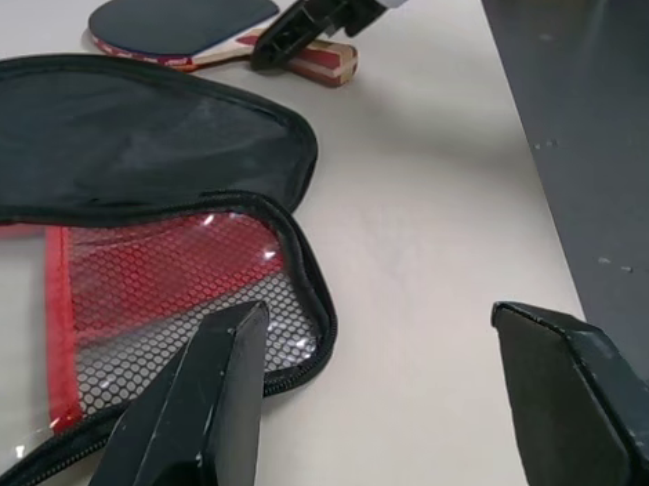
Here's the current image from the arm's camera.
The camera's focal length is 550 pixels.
Can you tell how far point (272, 254) is from the camera?
Looks like 10.3 inches.
Can you tell me whether point (275, 123) or point (198, 221) is closer to the camera?
Point (198, 221) is the nearer one.
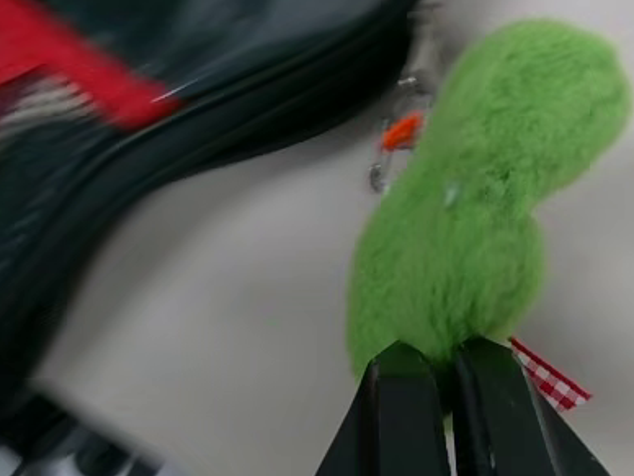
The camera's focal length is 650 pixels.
Can you tell how far point (546, 51) is from the camera?
Looks like 3.9 inches.
Can you tell me whether point (504, 324) or point (147, 324) is closer to the camera?
Point (504, 324) is the nearer one.
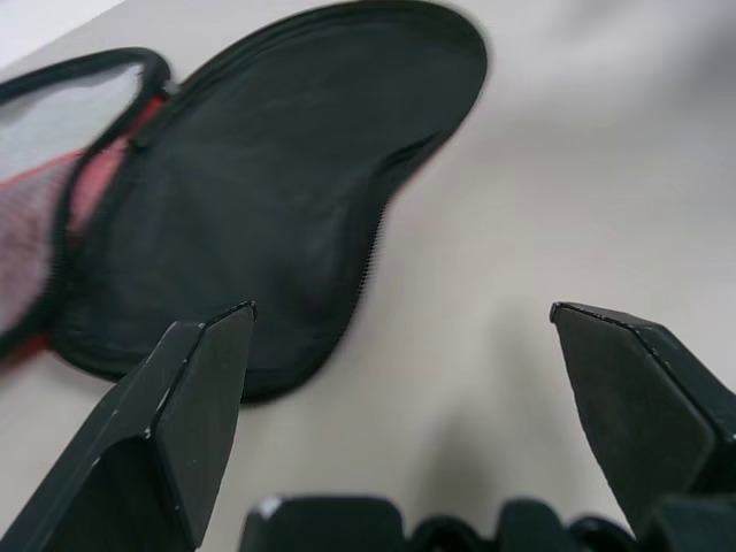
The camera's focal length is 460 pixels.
Can you tell how far point (345, 319) is from the camera?
Looks like 6.2 inches.
Can you tell me whether point (345, 185) or point (161, 519) is closer to the camera?
Point (161, 519) is the nearer one.
